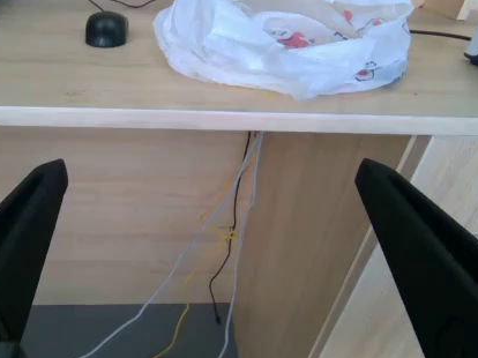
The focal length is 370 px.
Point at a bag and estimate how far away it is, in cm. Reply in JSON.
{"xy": [296, 34], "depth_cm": 48.2}
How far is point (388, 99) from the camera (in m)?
0.36
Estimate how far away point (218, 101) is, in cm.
34.1
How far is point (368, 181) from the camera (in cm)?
12.6
